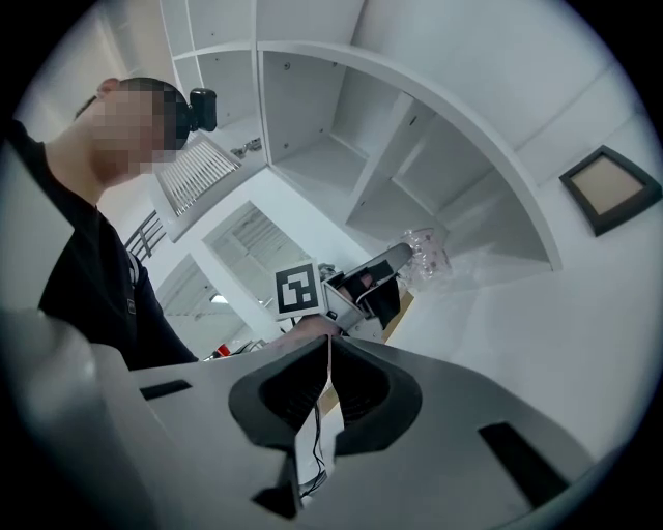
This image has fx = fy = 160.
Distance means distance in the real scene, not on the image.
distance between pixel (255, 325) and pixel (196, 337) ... 2.772 m.
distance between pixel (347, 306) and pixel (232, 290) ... 1.756 m.
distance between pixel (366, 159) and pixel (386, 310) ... 0.422 m.
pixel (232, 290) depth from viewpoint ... 1.515 m.
